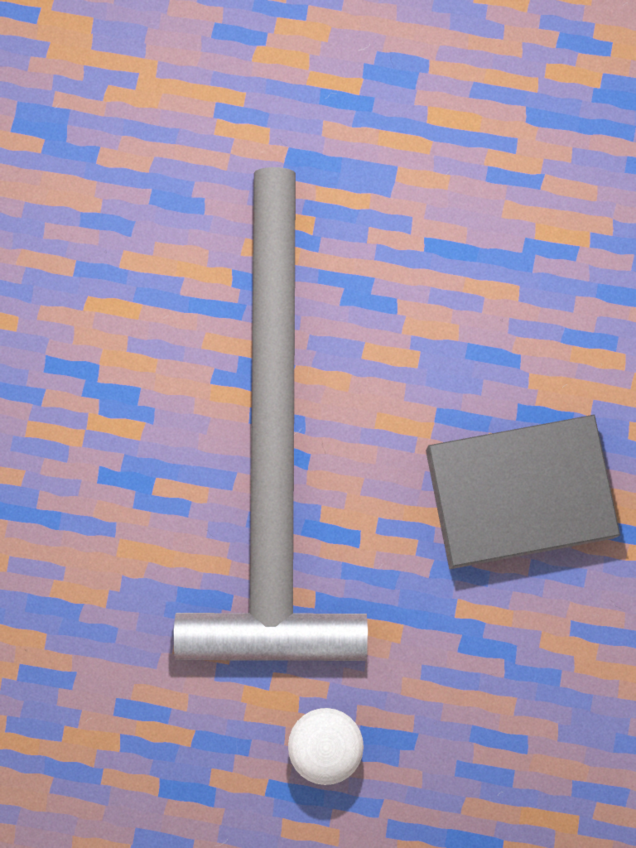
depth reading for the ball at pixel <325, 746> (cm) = 96.8
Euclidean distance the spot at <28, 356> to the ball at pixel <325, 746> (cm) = 29.2
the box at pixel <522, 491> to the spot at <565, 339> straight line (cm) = 10.3
